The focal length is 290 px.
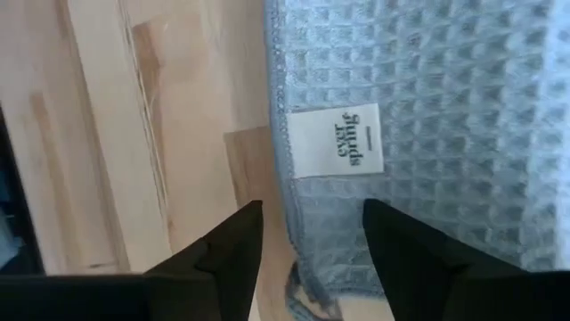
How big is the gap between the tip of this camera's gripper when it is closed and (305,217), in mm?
9

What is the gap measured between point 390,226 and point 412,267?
1.3 cm

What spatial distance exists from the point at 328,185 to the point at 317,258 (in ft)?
0.101

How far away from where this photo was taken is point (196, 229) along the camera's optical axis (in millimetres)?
154

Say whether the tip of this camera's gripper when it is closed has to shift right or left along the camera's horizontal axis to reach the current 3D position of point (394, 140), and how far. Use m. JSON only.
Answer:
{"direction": "right", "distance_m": 0.028}

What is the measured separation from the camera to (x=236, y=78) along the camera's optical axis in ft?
0.432

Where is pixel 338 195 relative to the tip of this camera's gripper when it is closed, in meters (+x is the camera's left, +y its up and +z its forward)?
(-0.010, 0.005, 0.004)

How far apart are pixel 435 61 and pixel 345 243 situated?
0.074 metres

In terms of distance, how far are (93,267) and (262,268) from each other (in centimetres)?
13.0

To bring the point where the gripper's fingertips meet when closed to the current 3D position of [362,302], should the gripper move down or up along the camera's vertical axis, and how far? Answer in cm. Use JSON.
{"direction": "down", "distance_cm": 4.1}

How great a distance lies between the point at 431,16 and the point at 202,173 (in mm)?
117

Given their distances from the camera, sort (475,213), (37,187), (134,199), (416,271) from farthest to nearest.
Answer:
(37,187) → (134,199) → (475,213) → (416,271)

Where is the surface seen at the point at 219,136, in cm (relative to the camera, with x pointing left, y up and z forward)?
(3.3, 1.2, 14.0)

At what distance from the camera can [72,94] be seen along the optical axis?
0.178 metres

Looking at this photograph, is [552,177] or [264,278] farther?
[264,278]

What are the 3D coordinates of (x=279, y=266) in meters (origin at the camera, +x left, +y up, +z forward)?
(0.004, -0.050, 0.138)

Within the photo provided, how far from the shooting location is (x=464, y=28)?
3.55 inches

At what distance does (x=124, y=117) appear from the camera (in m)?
0.163

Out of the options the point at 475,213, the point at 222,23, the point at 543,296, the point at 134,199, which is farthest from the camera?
the point at 134,199

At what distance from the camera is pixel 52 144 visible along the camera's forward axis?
0.194 meters

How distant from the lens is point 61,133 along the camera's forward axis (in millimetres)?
188

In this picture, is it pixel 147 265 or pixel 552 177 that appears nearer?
pixel 552 177

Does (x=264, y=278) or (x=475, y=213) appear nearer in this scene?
(x=475, y=213)

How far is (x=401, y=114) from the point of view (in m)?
0.101

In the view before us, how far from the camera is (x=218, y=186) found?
144 millimetres

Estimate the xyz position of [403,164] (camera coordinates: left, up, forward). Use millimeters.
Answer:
(-42, -1, 104)

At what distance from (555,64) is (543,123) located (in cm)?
1.7
